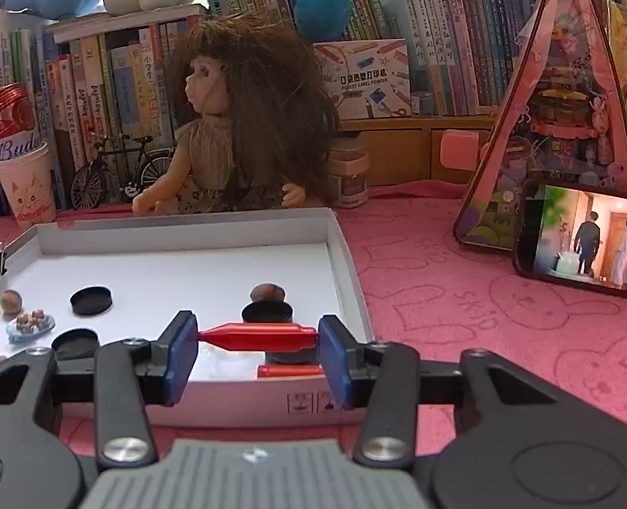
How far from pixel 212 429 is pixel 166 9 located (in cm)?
48.0

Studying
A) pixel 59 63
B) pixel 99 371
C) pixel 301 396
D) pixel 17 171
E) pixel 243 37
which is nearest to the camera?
pixel 99 371

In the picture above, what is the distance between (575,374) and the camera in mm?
231

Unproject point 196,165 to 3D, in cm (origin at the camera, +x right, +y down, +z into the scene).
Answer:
(-12.6, -9.6, 46.2)

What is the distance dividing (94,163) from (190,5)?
0.783 ft

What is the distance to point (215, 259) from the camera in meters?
0.383

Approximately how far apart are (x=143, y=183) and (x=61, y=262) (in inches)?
7.18

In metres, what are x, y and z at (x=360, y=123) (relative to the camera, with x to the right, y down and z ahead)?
(0.059, -0.155, 0.514)

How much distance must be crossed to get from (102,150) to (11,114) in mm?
138

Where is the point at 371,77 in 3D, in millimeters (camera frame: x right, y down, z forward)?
(74, -211, 502)

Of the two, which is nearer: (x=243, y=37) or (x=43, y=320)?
(x=43, y=320)

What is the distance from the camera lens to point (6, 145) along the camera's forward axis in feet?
1.364

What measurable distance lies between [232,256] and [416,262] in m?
0.160

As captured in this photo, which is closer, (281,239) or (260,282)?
(260,282)

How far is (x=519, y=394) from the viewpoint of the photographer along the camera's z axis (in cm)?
7.8

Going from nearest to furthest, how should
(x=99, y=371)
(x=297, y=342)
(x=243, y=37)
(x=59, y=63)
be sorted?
(x=99, y=371) < (x=297, y=342) < (x=243, y=37) < (x=59, y=63)

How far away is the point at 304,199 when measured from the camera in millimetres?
424

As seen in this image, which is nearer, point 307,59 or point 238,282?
point 238,282

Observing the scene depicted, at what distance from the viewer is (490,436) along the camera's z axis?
61 mm

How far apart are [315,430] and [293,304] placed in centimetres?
12.0

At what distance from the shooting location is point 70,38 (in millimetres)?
459

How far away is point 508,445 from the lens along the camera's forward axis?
59mm

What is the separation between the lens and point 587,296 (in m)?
0.305
